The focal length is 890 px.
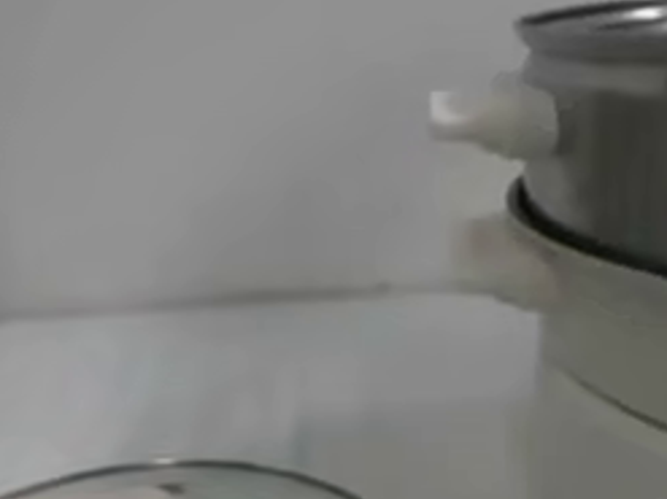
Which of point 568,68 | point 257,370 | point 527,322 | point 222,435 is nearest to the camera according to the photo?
point 568,68

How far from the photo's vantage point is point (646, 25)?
1.417ft

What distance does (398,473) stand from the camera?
1.503 feet

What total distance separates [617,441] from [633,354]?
0.122ft

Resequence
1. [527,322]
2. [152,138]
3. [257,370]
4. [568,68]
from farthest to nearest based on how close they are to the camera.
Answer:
[152,138]
[527,322]
[257,370]
[568,68]

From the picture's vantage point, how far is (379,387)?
1.825 ft

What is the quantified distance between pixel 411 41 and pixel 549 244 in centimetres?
37.5

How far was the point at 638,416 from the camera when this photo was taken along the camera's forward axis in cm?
31.1

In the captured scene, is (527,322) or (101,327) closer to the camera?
(527,322)

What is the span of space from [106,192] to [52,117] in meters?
0.07

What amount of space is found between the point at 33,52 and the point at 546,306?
0.48m

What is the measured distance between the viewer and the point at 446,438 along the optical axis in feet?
1.60

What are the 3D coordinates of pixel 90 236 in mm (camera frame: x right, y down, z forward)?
(-194, -10, 712)

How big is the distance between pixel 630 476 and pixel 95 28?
0.51 m

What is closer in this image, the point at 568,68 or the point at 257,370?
the point at 568,68

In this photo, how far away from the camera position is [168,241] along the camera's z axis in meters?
0.71

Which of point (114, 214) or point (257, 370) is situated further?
point (114, 214)

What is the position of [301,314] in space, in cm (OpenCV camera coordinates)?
(-2.5, 5.1, 68.8)

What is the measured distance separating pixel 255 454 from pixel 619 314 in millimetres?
252

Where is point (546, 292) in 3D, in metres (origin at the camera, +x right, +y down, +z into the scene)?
(0.080, 0.017, 0.336)

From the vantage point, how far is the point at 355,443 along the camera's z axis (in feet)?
1.61

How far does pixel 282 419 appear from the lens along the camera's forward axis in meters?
0.53

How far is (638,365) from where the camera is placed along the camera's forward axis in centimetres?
30.2
